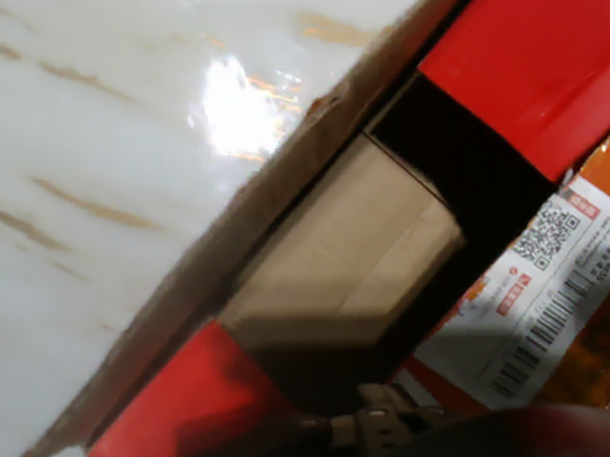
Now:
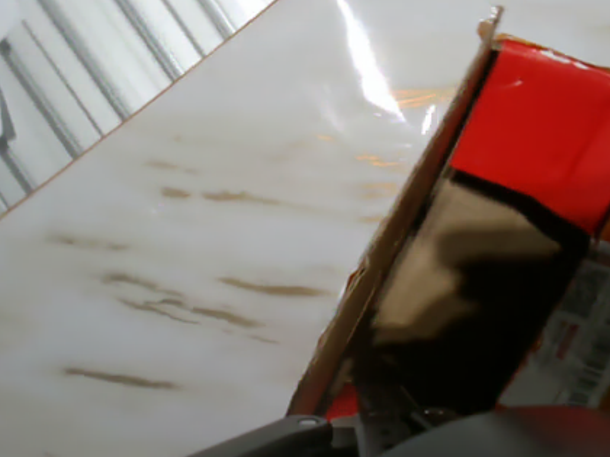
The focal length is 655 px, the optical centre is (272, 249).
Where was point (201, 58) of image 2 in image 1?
out of view
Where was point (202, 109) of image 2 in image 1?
out of view
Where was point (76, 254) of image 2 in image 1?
out of view
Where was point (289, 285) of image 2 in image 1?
[120, 209]
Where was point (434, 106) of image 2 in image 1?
[350, 47]
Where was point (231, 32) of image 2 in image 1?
out of view
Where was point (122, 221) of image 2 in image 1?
out of view
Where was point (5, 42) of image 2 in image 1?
out of view
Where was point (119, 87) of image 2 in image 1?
out of view
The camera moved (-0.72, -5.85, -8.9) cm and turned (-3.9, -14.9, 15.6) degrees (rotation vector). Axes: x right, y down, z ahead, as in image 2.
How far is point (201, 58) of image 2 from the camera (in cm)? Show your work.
Same point in image 1: out of view, so can't triangulate
Estimated depth ≈ 43.1 cm
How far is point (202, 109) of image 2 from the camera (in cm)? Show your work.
Same point in image 1: out of view, so can't triangulate
Estimated depth ≈ 43.4 cm
